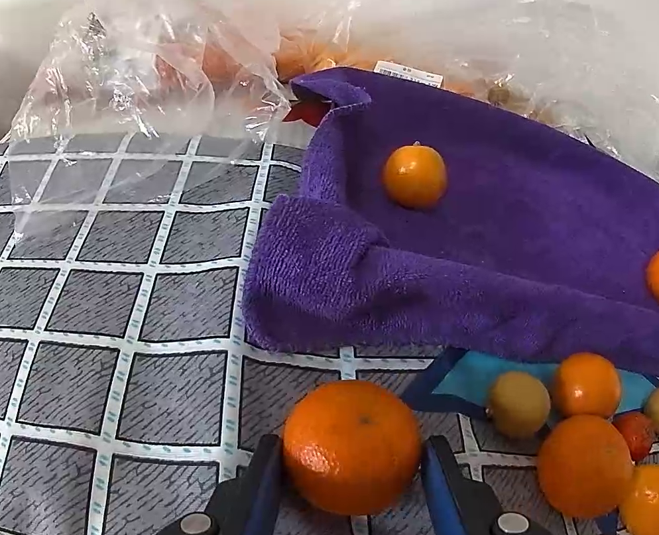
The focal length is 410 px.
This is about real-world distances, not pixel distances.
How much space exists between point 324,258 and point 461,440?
79mm

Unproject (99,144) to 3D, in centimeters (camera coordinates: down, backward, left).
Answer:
(-7.9, -20.8, 13.5)

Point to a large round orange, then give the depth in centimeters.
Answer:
(353, 447), 9.6 centimeters

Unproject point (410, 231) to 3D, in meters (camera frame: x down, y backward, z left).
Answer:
(-0.019, -0.198, -0.039)

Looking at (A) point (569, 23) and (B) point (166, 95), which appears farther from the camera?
(A) point (569, 23)

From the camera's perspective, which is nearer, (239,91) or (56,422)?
(56,422)

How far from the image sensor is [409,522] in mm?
106

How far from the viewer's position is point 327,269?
12.6 cm

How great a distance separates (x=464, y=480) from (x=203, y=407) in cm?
8.3

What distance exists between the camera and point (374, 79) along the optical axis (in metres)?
0.28

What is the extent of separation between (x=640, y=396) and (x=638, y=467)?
65 millimetres

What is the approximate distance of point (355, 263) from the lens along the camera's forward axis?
0.421ft

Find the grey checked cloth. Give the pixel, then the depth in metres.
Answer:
(28, 347), 0.126 metres

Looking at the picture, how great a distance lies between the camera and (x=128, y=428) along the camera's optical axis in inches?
4.48

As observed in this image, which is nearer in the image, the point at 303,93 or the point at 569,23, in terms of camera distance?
the point at 303,93

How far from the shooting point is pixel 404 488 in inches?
3.87

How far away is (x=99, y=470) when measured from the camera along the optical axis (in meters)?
0.10

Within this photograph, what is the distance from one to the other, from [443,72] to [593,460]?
0.33 meters

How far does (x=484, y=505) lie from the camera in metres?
0.07
